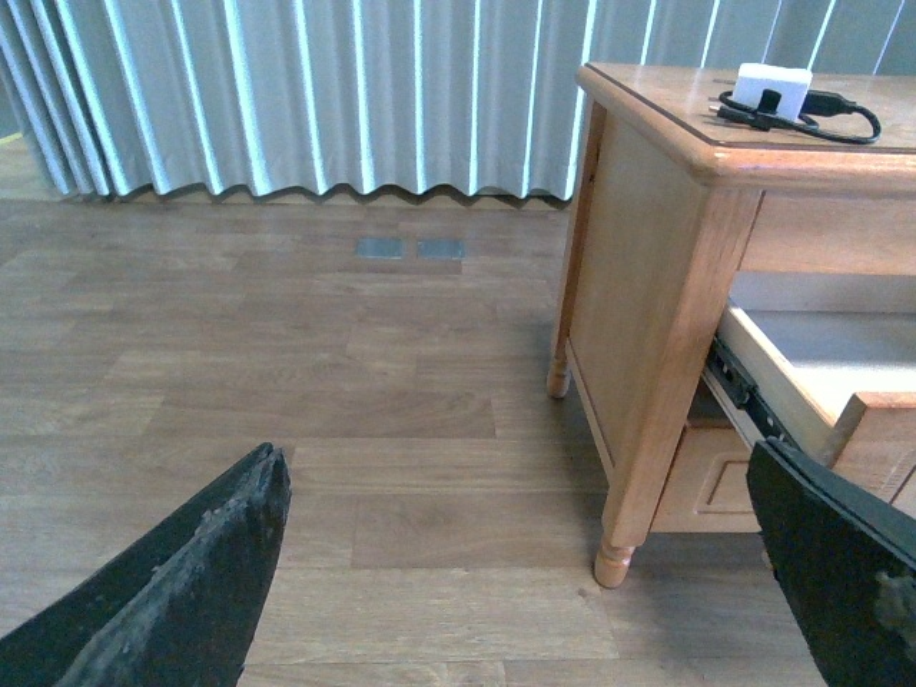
**How far away along the pointing direction is the drawer at (850,414) from the gripper fingertips? [inches] Number only.**
6.7

**How far is the drawer at (850,414) displaced sideways from the gripper fingers? [inches] Number only. Count right as positive.**
8.0

